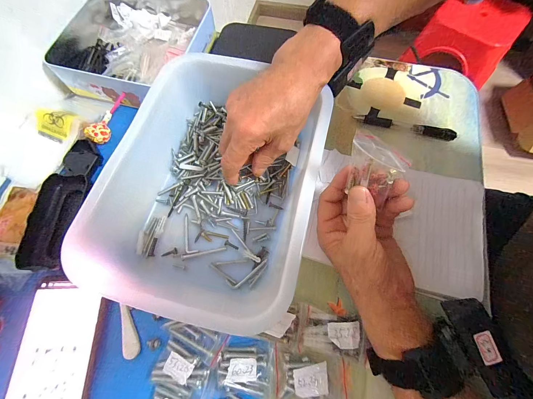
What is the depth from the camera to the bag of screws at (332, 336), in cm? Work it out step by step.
Edges: (301, 327), (365, 340)
True size parallel to the image plane ≈ 6.4 cm
Size in pixels = √((365 − 301)² + (340 − 327)²) = 65 px
Focal length ≈ 240 px
Distance from the camera = focal length × true size ÷ size in pixels = 240 × 6.4 ÷ 65 = 23.6 cm
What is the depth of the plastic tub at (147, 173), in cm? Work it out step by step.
Edges: (233, 57), (164, 317)
True size parallel to the image plane ≈ 31.1 cm
Size in pixels = √((233 − 164)² + (317 − 57)²) = 269 px
Distance from the camera = focal length × true size ÷ size in pixels = 240 × 31.1 ÷ 269 = 27.7 cm
